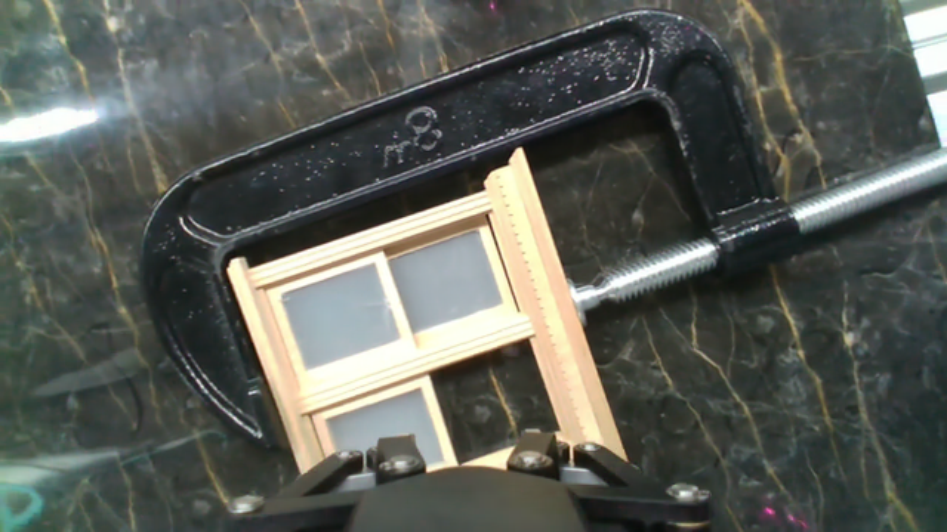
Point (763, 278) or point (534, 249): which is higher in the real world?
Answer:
Point (534, 249).
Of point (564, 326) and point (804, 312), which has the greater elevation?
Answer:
Point (564, 326).
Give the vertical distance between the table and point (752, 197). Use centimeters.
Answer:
1.8 centimetres.
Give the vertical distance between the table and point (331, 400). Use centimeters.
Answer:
1.7 centimetres.
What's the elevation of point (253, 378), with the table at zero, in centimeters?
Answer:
2.3 centimetres.
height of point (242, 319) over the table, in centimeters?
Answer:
1.9 centimetres.
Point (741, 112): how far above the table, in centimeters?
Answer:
1.7 centimetres.
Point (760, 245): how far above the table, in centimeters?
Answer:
2.6 centimetres.
